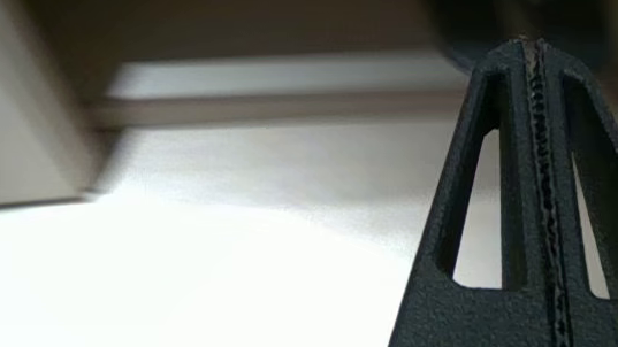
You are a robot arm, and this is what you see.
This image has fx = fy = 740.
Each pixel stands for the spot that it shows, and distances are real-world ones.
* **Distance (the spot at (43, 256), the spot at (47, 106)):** 0.19 meters.
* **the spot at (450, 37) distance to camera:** 0.92 meters.
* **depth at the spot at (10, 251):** 0.93 meters.
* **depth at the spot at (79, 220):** 0.94 meters.
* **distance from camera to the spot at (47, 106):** 0.82 meters.
